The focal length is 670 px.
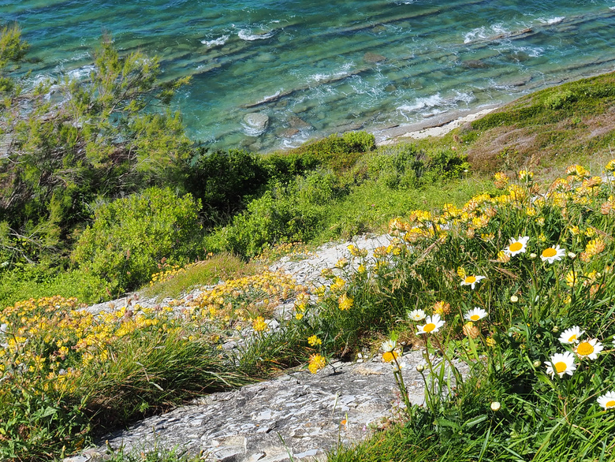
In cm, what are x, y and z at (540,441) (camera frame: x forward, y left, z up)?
(324, -109, -98)

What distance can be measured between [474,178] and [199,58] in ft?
44.0

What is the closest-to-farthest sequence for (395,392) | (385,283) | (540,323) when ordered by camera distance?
(540,323), (395,392), (385,283)

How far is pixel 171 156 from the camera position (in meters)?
15.2

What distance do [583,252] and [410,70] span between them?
21869 mm

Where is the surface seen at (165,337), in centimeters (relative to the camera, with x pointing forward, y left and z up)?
(564, 117, -86)

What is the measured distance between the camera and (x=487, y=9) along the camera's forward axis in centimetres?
2857

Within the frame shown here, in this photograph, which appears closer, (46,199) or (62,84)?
(46,199)

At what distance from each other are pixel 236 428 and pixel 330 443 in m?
0.75

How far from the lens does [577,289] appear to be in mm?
3857

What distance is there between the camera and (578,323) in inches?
145

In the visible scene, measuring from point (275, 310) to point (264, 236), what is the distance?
621cm

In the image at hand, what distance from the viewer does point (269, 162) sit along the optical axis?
17.3 metres

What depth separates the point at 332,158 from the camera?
1873 cm

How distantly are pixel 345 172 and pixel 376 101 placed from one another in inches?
282

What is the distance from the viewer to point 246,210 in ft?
49.9

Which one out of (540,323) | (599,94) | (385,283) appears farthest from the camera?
(599,94)

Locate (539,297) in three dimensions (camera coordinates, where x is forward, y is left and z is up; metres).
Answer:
(4.04, -1.39, -0.39)

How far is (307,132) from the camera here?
22.1 meters

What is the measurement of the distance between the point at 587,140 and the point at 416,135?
5587 mm

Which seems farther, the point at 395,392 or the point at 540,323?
the point at 395,392

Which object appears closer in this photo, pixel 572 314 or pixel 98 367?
pixel 572 314

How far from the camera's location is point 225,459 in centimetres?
427
